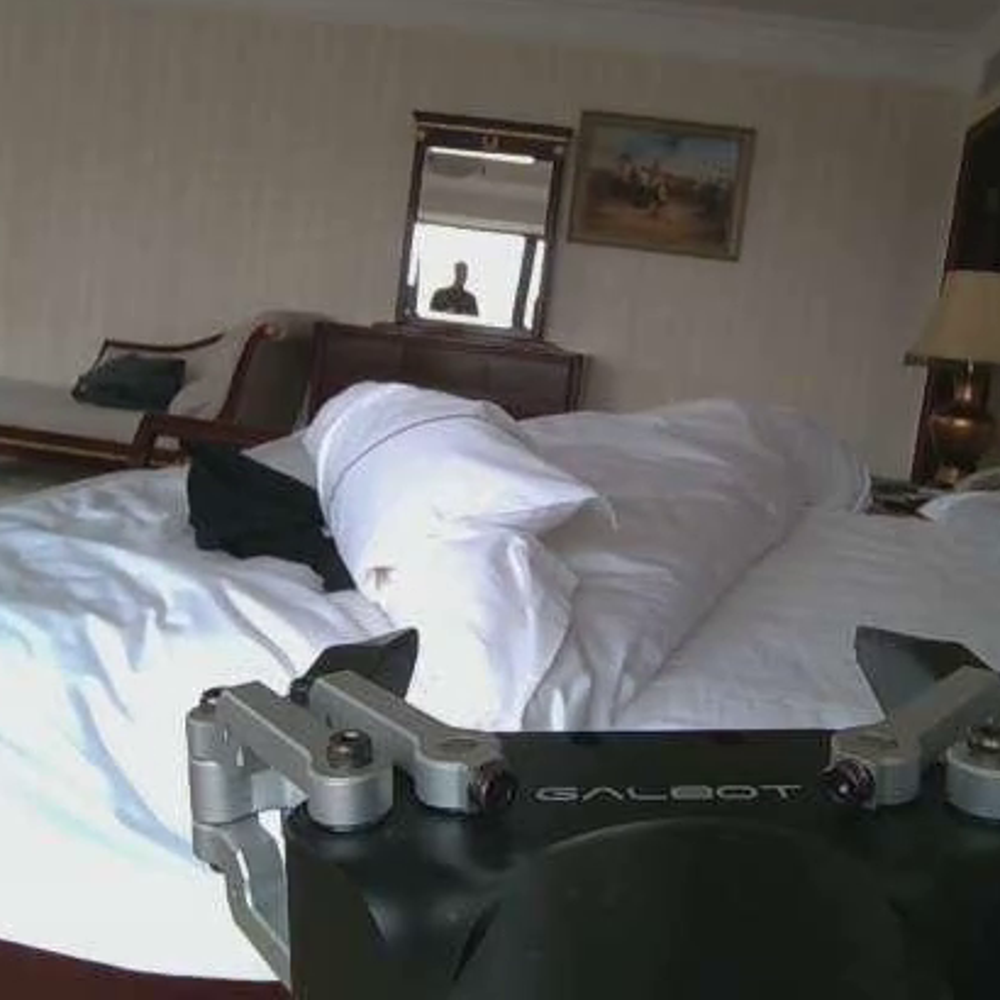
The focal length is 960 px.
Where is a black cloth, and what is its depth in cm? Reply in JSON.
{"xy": [130, 379], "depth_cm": 404.1}
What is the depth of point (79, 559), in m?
1.046
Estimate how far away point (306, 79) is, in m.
4.462
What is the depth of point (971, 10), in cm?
394.0
